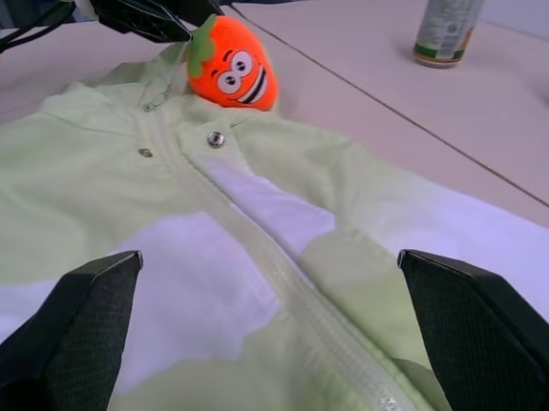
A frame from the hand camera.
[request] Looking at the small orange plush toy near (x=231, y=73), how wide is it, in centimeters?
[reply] Approx. 6.6 cm
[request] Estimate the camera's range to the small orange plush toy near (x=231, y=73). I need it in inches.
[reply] Approx. 11.8 in
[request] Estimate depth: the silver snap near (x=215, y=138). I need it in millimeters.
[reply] Approx. 287 mm
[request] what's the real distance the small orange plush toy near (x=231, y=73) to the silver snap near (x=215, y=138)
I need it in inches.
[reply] Approx. 2.3 in
